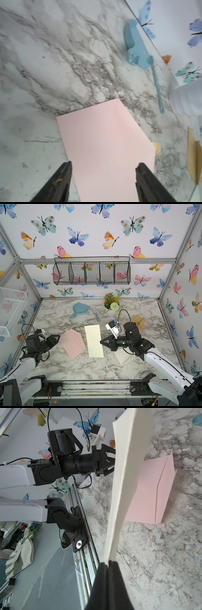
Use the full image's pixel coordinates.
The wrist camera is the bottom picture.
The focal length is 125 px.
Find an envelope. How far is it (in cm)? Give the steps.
Position in the image: (151, 492)
Edges: (142, 522), (163, 456)
Apparent size = sqrt((163 - 142)^2 + (522 - 456)^2) = 69 px
Physical size ≈ 20.7 cm
Distance = focal length * physical size / apparent size = 125 * 20.7 / 69 = 37.5 cm
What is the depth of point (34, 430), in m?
0.56
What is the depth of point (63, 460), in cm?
35.1
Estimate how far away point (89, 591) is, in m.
0.34
